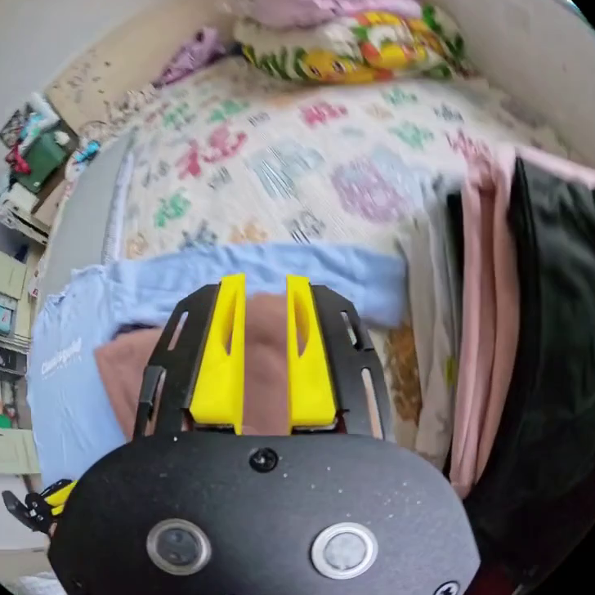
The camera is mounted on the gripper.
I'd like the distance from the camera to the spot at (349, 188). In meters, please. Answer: 0.621
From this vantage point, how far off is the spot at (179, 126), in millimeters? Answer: 1001
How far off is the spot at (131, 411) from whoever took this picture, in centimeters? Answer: 40.0
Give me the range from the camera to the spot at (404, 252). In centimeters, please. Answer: 52.3
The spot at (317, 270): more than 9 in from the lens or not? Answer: Yes
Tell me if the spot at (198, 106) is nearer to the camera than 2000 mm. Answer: Yes
